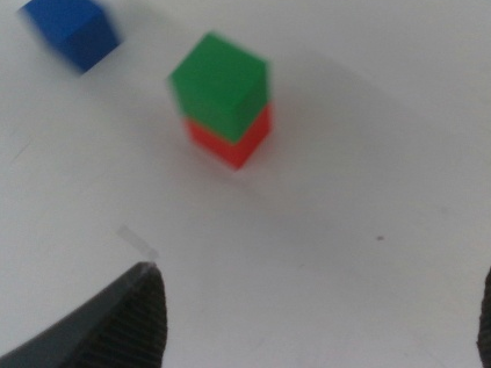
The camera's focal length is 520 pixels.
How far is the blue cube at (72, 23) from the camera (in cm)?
42.5
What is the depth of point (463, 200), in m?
0.44
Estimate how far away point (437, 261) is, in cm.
41.7
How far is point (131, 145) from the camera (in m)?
0.45
